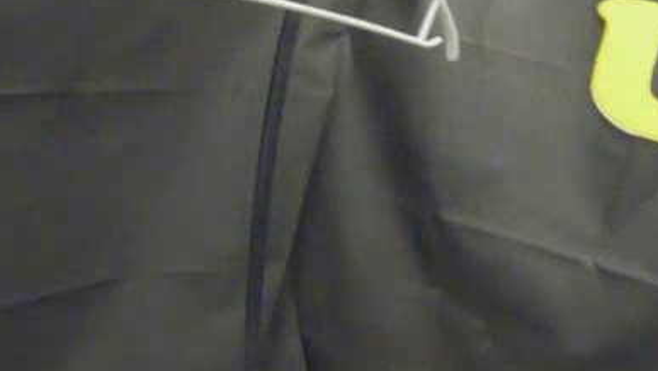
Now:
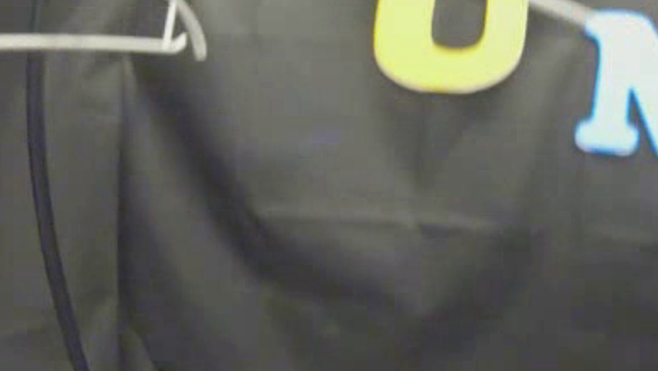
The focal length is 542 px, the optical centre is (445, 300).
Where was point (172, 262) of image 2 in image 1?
[348, 246]
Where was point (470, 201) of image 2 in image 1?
[655, 254]
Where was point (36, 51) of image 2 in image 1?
[292, 15]
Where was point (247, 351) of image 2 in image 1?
[395, 347]
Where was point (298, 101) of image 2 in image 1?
[512, 119]
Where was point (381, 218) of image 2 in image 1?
[566, 251]
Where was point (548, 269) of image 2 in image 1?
out of view
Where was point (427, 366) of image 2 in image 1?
out of view
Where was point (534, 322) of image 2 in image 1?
out of view
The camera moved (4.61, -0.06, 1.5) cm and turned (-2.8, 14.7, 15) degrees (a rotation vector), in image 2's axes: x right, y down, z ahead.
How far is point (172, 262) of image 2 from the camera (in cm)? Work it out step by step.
Match in image 1: (348, 246)
Lens distortion: too large to triangulate
Depth ~ 100.3 cm
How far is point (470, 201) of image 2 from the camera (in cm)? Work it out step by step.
Match in image 1: (655, 254)
Lens distortion: too large to triangulate
Depth ~ 91.2 cm
